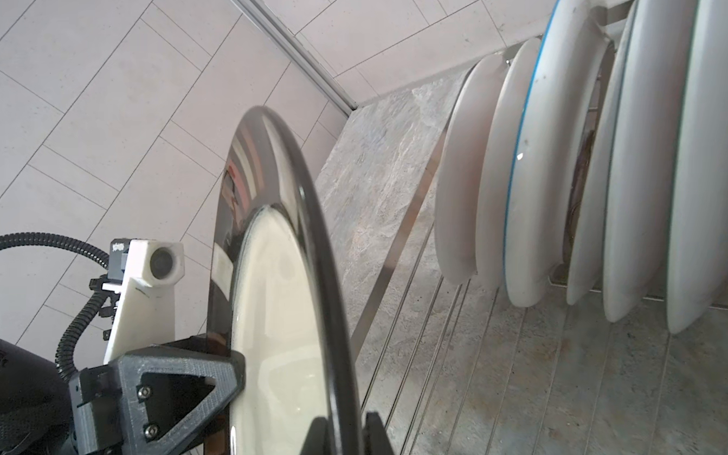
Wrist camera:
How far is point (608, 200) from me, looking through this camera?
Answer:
17.0 cm, roughly.
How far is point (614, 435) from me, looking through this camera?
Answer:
26.1 cm, roughly.
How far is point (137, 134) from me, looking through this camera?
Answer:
64.7 cm, roughly.
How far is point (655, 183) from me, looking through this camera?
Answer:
16.0 cm, roughly.
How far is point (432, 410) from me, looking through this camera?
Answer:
35.5 cm, roughly.
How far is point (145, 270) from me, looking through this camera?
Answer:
23.5 cm, roughly.
